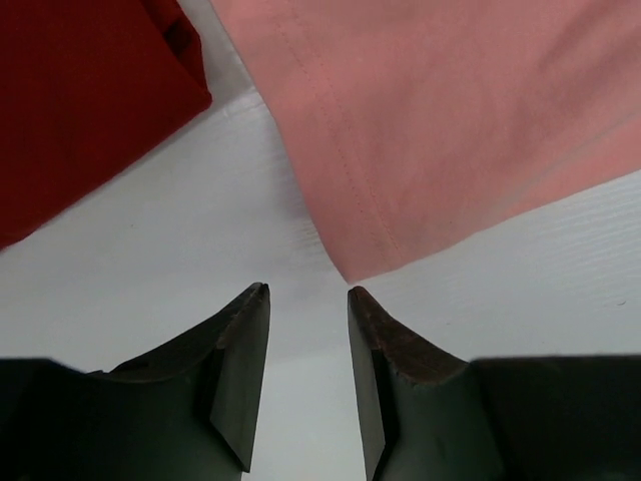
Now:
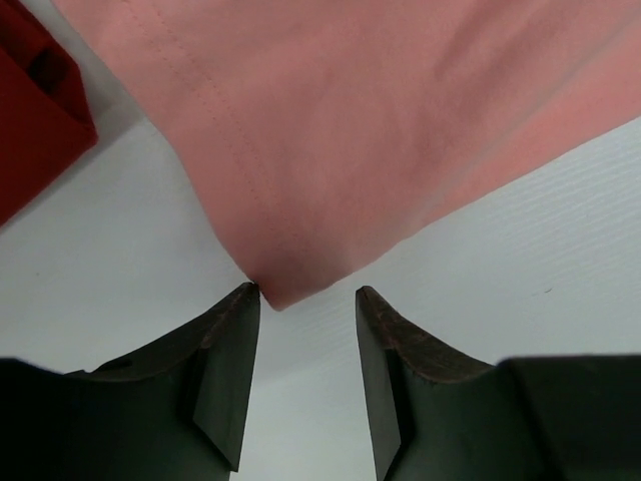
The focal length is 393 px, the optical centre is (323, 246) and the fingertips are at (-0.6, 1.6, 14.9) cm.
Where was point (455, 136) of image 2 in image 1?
[553, 130]
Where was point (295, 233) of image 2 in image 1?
[380, 211]
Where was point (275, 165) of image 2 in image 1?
[368, 142]
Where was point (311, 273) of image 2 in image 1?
[388, 251]
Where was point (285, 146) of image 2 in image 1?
[379, 125]
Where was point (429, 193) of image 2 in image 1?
[515, 184]
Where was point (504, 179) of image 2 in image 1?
[594, 181]
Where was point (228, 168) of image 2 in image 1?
[324, 141]
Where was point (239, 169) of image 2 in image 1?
[335, 145]
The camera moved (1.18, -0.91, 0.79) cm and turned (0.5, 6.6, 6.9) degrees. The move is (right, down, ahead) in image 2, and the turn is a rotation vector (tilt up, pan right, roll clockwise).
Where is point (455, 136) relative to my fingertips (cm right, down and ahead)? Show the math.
Same point in image 1: (553, 130)
Lens distortion: small
Corrected for the turn = (553, 130) rotated by (-0.5, -6.6, -6.9) degrees = (481, 117)
Disparity in x = 481 - 455 = 26 px
Pixels from centre = 481 - 323 = 158 px
Depth = (focal length * move right - pixels from centre * move ahead) / disparity = (393 * 1.18 - 158 * 0.79) / 26 = (463.74 - 124.82) / 26 = 338.92 / 26 = 13.0 cm
Right of the camera = (x - centre x) * depth / focal length = (455 - 323) * 13.0 / 393 = 4.4 cm
Down from the camera = (y - centre y) * depth / focal length = (136 - 246) * 13.0 / 393 = -3.6 cm
From the fingertips = (right, down, depth) - fingertips = (4.4, -3.6, 13.0) - (-0.6, 1.6, 14.9) = (5.0, -5.2, -1.9) cm
Between the fingers? no
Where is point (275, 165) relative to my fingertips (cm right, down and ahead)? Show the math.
Same point in image 1: (368, 142)
Lens distortion: small
Corrected for the turn = (368, 142) rotated by (-0.5, -6.6, -6.9) degrees = (310, 144)
Disparity in x = 310 - 275 = 35 px
Pixels from centre = 310 - 323 = -13 px
Depth = (focal length * move right - pixels from centre * move ahead) / disparity = (393 * 1.18 - (-13) * 0.79) / 35 = (463.74 - (-10.27)) / 35 = 474.01 / 35 = 13.5 cm
Right of the camera = (x - centre x) * depth / focal length = (275 - 323) * 13.5 / 393 = -1.6 cm
Down from the camera = (y - centre y) * depth / focal length = (165 - 246) * 13.5 / 393 = -2.8 cm
From the fingertips = (right, down, depth) - fingertips = (-1.6, -2.8, 13.5) - (-0.6, 1.6, 14.9) = (-1.0, -4.4, -1.4) cm
Between the fingers? no
